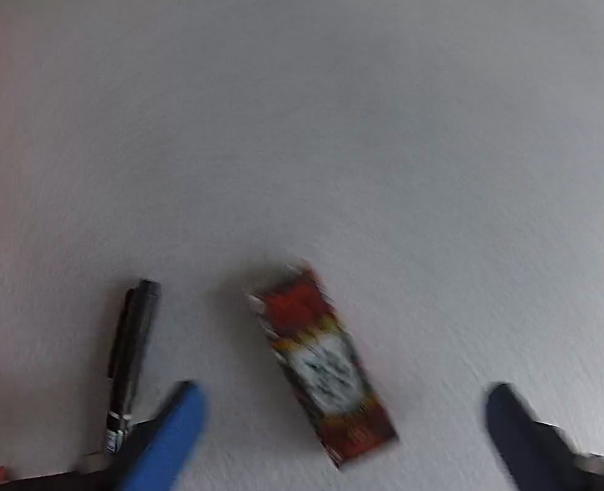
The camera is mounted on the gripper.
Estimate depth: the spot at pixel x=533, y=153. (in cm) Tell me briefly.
Relative to the camera, the spot at pixel x=533, y=153 sits at a depth of 15.6 centimeters.
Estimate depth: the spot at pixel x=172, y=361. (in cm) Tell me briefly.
Relative to the camera, the spot at pixel x=172, y=361 sits at a depth of 15.5 centimeters.
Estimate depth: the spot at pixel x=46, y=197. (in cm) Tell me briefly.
Relative to the camera, the spot at pixel x=46, y=197 sits at a depth of 17.2 centimeters.
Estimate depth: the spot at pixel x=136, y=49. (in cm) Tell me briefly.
Relative to the camera, the spot at pixel x=136, y=49 sits at a depth of 18.1 centimeters.
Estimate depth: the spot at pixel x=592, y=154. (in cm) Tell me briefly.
Relative to the camera, the spot at pixel x=592, y=154 sits at a depth of 15.4 centimeters.
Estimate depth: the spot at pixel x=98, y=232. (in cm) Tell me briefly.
Relative to the camera, the spot at pixel x=98, y=232 sits at a depth of 16.6 centimeters.
